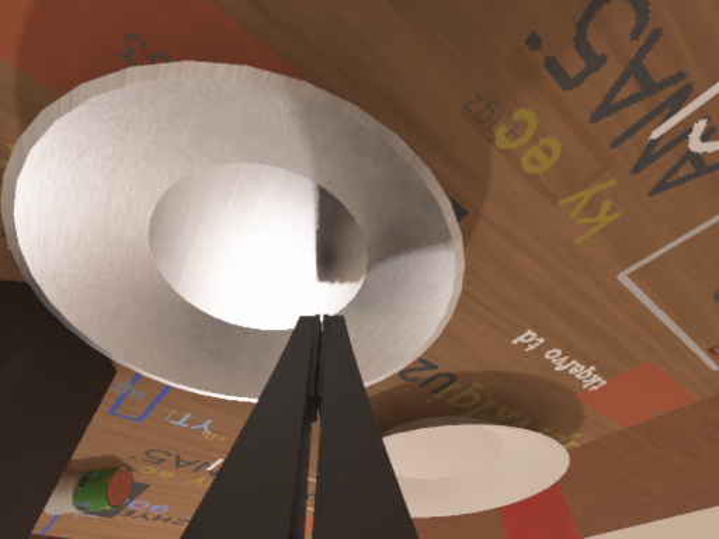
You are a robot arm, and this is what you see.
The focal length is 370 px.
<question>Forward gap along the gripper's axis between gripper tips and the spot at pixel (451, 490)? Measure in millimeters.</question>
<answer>roughly 6 mm</answer>
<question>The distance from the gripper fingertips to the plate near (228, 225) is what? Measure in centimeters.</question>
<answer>roughly 5.2 cm</answer>
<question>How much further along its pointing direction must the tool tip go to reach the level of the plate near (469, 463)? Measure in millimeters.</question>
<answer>roughly 13 mm</answer>
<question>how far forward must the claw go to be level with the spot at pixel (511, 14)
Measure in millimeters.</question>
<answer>roughly 23 mm</answer>
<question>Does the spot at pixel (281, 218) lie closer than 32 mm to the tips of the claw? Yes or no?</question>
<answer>no</answer>
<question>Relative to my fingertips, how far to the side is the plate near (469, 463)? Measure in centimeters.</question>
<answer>9.8 cm to the right</answer>
